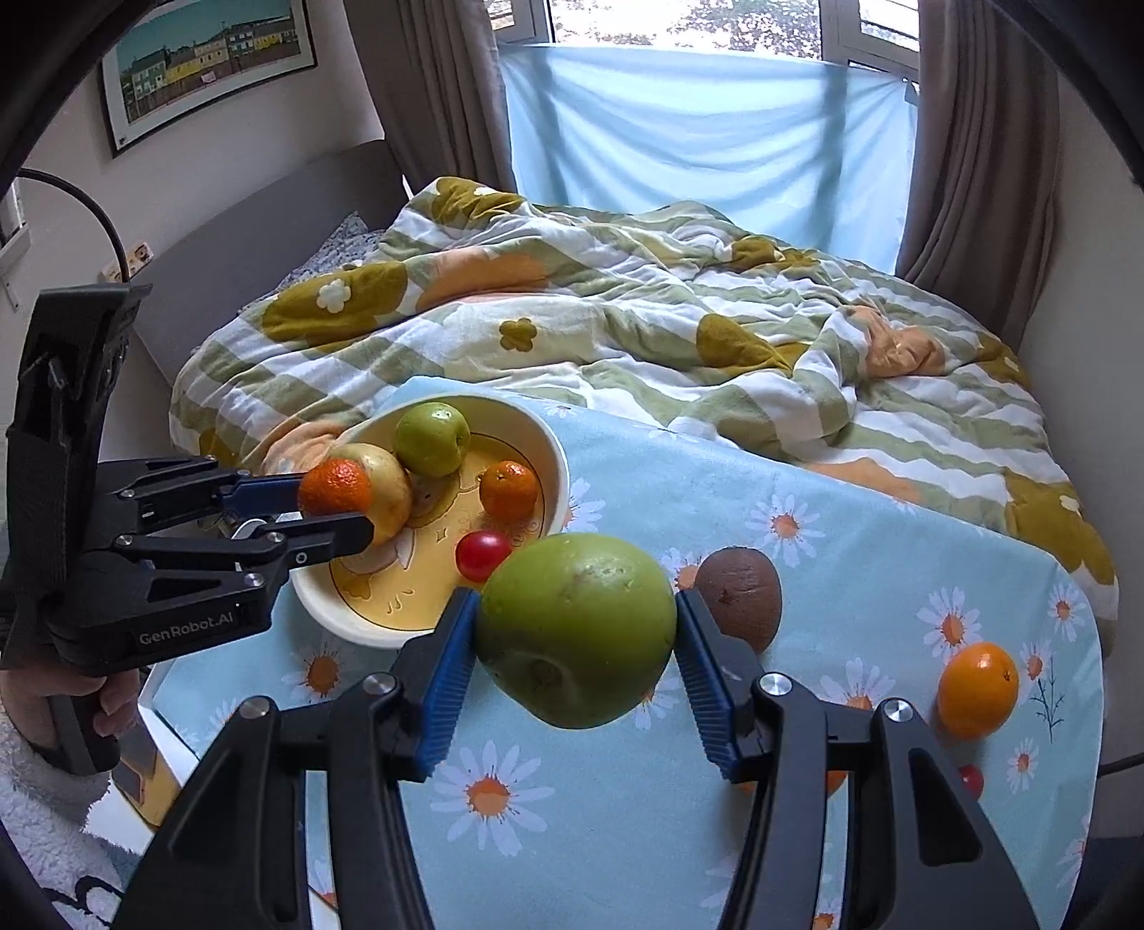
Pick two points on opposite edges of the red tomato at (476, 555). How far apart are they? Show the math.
Real span ≈ 3.3 cm
Endpoints: (460, 574), (498, 532)
Span in pixels = √((498 - 460)² + (574 - 532)²) = 57 px
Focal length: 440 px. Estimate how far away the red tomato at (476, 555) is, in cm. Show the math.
Depth = focal length × real span / span in pixels = 440 × 3.3 / 57 = 25.5 cm
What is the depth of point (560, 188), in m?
1.30
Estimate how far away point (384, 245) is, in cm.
89.7
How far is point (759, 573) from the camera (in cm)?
21.4
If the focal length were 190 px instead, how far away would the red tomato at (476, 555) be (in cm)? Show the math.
Depth = focal length × real span / span in pixels = 190 × 3.3 / 57 = 11.0 cm
